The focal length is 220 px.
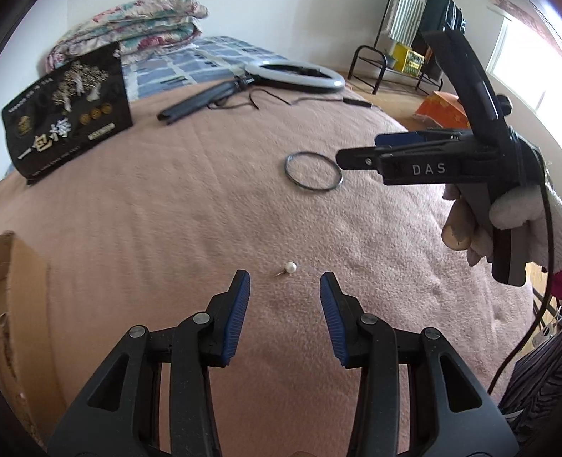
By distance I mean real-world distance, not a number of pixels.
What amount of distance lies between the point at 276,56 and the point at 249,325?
0.855m

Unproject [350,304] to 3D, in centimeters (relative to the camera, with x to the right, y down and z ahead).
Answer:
(3.0, 3.3, 8.9)

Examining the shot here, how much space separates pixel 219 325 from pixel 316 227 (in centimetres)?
14.4

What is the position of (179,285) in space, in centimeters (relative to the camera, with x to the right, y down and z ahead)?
(-7.8, 4.5, 15.4)

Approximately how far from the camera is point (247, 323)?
0.483 ft

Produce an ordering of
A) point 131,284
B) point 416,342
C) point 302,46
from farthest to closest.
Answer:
point 302,46 > point 131,284 > point 416,342

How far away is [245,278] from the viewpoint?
0.370ft

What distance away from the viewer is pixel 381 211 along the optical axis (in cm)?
22.8

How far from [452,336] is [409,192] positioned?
0.190 m

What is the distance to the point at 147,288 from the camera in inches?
5.81

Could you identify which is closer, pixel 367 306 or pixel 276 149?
pixel 367 306

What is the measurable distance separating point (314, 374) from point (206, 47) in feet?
3.712

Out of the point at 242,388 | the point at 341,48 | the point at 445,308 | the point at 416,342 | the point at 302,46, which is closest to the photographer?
the point at 416,342

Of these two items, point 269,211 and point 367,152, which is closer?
point 367,152

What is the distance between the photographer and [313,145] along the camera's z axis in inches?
11.01

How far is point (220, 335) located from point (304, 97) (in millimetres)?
431

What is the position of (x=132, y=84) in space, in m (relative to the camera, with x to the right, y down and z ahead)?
(-0.409, -0.389, 0.403)

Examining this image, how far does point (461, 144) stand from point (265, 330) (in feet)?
0.602

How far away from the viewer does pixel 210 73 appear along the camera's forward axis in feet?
1.472

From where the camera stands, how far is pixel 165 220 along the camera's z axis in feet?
0.605

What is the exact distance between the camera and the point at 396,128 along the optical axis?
36.9 cm

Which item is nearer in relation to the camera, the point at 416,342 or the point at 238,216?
the point at 416,342

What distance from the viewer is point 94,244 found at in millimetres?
156
